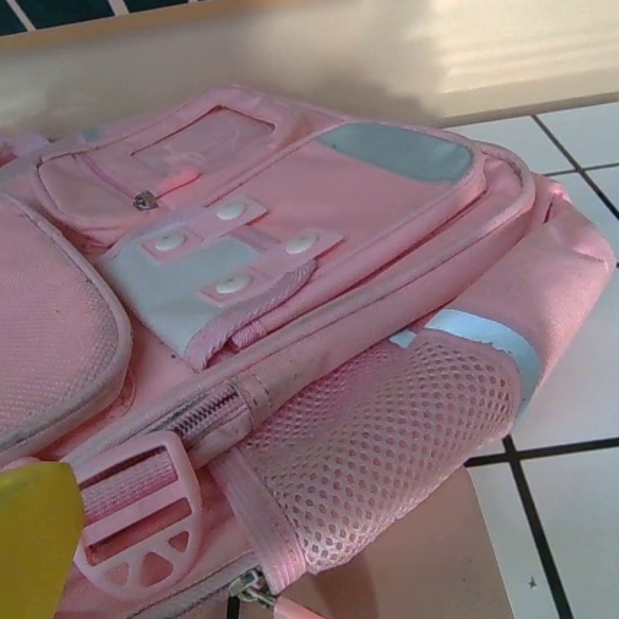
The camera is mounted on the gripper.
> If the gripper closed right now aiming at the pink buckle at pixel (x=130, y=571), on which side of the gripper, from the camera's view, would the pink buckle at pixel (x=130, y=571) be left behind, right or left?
left
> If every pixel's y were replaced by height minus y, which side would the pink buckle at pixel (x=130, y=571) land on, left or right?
left
